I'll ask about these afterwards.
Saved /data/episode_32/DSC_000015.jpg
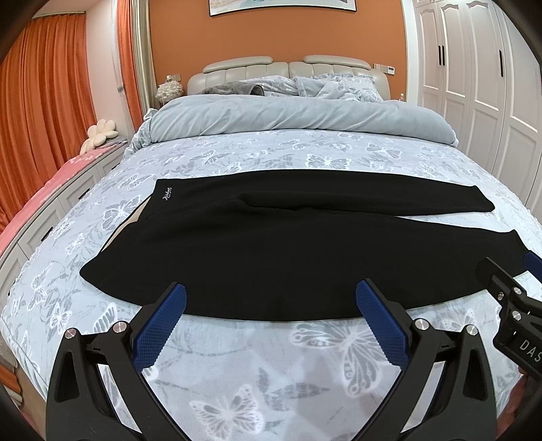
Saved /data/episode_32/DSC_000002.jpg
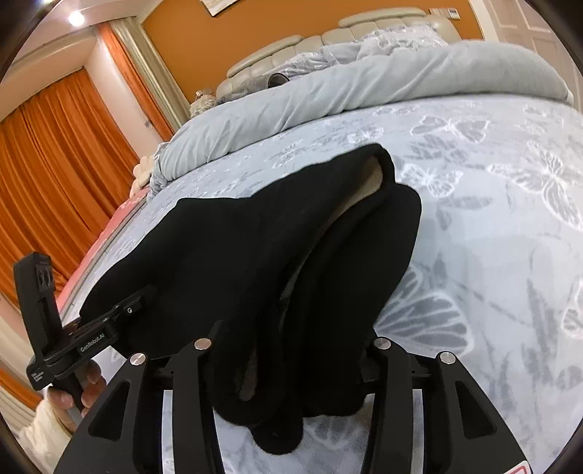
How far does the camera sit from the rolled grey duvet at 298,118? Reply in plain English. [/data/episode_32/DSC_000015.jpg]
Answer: That's 84.6 cm.
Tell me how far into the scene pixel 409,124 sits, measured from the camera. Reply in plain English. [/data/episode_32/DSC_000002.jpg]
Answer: Roughly 31.4 cm.
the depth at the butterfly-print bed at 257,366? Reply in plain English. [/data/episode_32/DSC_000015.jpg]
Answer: About 17.4 cm from the camera.
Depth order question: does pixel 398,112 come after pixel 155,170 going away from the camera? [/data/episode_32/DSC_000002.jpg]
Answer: no
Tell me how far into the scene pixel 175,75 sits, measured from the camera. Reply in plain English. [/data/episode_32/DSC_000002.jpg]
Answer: That's 156.8 cm.
